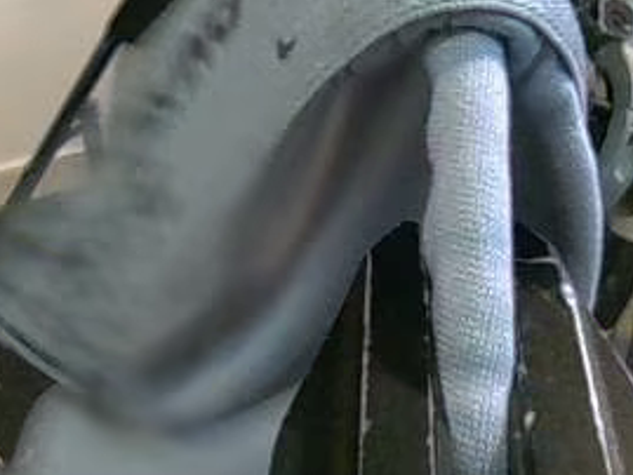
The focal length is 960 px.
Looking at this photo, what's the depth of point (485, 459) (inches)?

2.9 in.

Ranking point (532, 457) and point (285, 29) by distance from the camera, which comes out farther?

Point (285, 29).

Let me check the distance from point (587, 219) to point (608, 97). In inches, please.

8.7 in.

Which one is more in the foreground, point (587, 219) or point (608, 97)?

Point (587, 219).

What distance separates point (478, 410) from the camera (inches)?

2.9 in.

